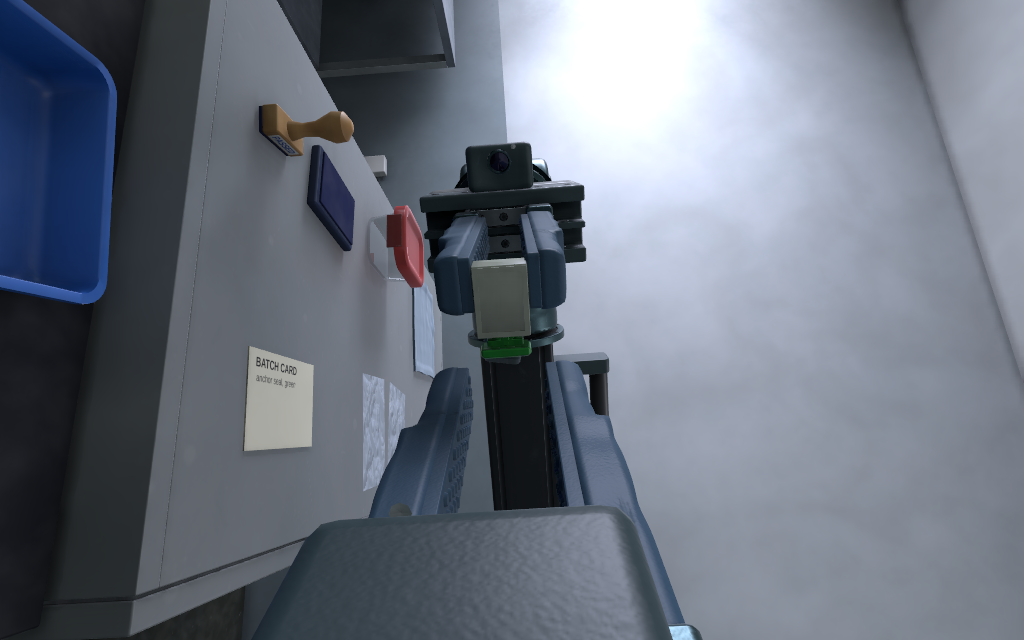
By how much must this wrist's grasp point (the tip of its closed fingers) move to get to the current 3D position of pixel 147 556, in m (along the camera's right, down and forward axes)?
(-0.201, 0.109, 0.114)

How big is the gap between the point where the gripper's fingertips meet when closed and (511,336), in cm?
2.3

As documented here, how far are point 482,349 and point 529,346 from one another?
0.014 meters

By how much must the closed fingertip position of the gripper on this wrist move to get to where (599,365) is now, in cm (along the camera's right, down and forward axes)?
(7.0, 1.3, 23.1)

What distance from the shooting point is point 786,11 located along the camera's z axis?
2298 millimetres

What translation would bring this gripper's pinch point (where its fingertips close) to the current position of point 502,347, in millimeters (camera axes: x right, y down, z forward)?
(-2, -14, -12)

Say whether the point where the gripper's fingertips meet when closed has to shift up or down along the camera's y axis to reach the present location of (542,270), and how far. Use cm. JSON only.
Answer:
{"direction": "up", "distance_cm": 3.7}

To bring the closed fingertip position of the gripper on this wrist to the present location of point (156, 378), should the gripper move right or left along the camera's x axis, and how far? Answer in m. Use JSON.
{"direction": "left", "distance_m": 0.211}

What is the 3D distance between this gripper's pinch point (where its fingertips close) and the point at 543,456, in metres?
0.246

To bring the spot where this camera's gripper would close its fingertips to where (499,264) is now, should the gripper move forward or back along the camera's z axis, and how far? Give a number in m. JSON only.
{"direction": "back", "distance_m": 0.021}

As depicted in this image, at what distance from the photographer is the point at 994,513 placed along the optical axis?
171.7 cm

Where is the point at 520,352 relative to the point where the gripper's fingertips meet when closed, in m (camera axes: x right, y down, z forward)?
(0.004, -0.012, -0.013)

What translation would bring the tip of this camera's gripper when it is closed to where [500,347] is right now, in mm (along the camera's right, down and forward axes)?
(-2, -14, -12)

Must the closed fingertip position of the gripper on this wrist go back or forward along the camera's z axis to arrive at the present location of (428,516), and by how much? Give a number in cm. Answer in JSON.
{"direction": "back", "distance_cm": 11.9}

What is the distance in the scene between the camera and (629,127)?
7.122 feet

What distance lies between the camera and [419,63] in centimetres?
213.4

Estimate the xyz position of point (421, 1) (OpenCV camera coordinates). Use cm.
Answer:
(-42.7, -150.4, 239.2)

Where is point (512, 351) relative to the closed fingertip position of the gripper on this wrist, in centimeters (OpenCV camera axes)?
(0.1, -1.3, -1.3)
